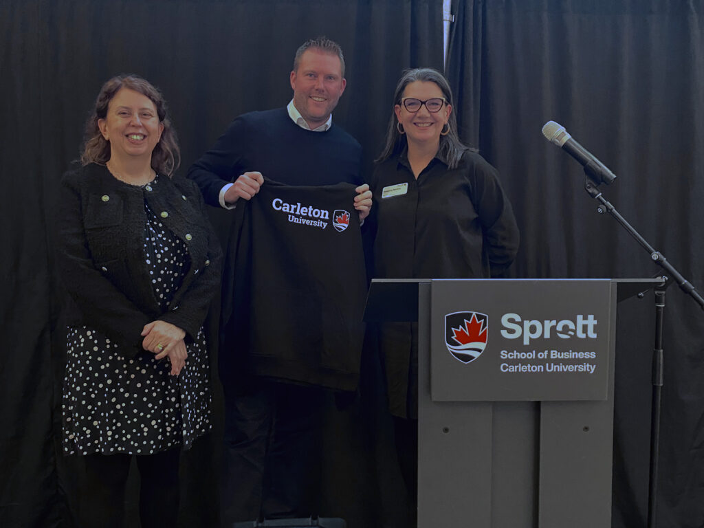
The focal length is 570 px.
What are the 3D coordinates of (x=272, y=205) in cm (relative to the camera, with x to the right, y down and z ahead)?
(-29, -22, 211)

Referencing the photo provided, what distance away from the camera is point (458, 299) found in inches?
54.0

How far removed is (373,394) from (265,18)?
174 centimetres

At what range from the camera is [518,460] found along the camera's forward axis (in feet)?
4.61

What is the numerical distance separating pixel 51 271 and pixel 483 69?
6.91ft

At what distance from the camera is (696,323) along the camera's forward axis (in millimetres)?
2609

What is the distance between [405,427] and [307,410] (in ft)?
1.35

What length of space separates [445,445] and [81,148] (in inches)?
66.3

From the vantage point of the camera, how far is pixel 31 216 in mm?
2492

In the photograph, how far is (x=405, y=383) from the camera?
207 cm

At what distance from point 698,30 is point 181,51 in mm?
2308

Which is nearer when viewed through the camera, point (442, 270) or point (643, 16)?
point (442, 270)

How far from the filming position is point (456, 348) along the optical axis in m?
1.37

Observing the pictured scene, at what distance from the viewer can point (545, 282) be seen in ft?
4.53

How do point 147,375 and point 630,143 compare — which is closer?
point 147,375

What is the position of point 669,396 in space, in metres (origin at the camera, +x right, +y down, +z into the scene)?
(1.46, 0.61, 2.61)

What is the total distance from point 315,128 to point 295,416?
1147 mm

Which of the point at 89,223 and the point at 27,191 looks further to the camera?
the point at 27,191

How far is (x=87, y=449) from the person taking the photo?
5.69 ft

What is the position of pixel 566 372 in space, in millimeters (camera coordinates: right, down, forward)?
(518, 262, 1378)

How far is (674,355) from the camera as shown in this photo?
2.60 metres
